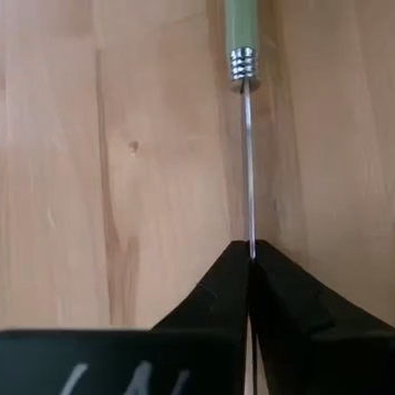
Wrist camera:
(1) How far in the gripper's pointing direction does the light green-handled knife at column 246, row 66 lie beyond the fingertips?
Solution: The light green-handled knife at column 246, row 66 is 8 millimetres ahead.
